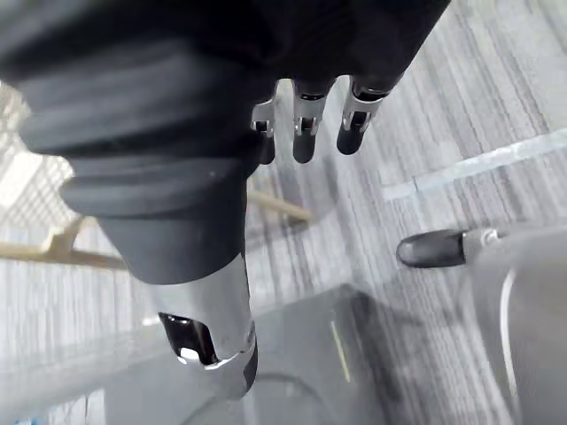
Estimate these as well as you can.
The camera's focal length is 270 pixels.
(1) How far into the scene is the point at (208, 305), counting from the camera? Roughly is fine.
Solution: Depth: 6 centimeters.
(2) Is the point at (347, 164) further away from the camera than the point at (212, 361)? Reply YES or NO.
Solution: YES
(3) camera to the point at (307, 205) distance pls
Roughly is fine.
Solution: Close to 64 centimeters.
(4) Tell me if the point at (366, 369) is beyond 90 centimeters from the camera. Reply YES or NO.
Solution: NO
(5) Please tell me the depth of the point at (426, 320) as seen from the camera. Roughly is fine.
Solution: About 50 centimeters.
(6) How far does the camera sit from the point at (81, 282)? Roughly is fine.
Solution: Approximately 109 centimeters.
